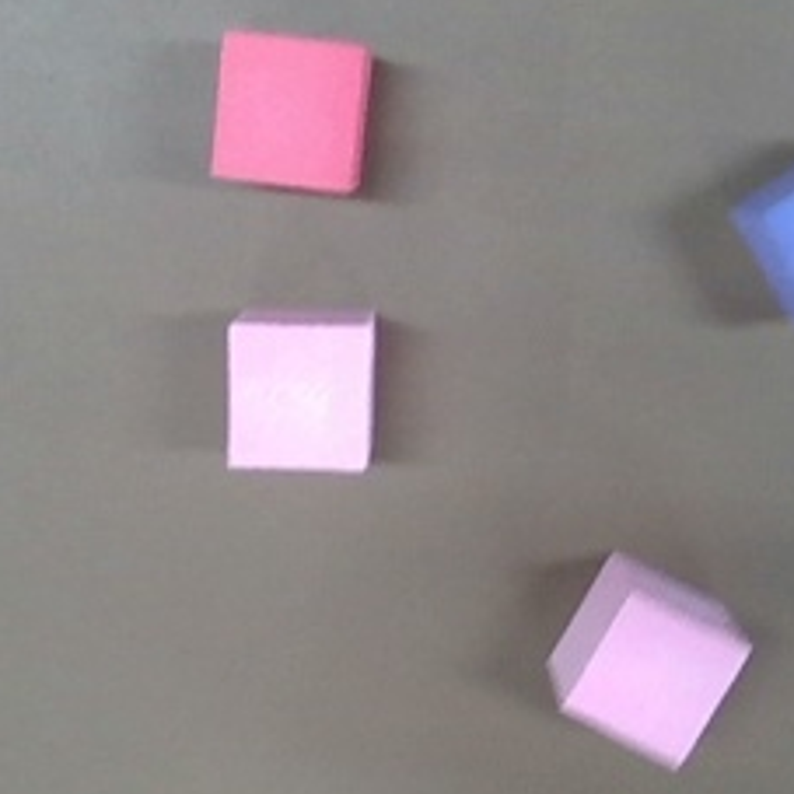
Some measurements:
Estimate the width of the pink cube located at (648,662): is it below 4.8 cm?
[a] Yes
[b] No

b

Right or left: which way would the pink cube located at (648,662) need to move to be horizontally centred in the frame?
[a] left
[b] right

a

